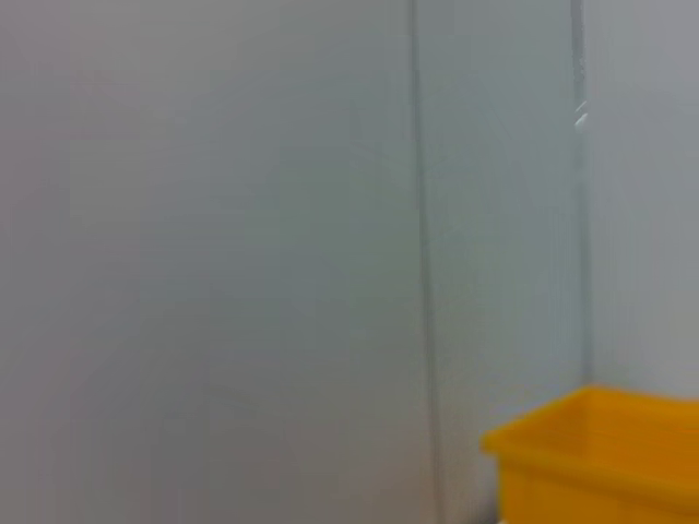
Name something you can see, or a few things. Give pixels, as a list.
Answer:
- trash can (601, 460)

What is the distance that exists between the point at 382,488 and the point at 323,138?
247 mm

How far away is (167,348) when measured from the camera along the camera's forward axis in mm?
335

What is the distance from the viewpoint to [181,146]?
1.113 ft

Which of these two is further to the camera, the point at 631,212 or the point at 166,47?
the point at 631,212

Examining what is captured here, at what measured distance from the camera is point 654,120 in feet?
2.500

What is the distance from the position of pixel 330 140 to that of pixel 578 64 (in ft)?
1.619

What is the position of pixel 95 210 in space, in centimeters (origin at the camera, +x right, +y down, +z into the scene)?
(-11.2, -2.5, 30.4)

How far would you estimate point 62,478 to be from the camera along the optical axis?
11.62 inches

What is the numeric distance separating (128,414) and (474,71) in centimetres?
41.6

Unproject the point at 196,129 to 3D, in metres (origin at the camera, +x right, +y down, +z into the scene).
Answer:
(-0.076, -0.070, 0.346)

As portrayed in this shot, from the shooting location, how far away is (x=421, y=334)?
0.512 metres

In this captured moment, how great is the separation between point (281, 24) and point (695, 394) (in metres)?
0.652

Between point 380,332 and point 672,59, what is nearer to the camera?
point 380,332

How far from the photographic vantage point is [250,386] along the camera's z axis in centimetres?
37.8

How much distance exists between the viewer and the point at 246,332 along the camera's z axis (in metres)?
0.374

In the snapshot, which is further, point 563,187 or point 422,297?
point 563,187

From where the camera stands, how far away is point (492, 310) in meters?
0.612
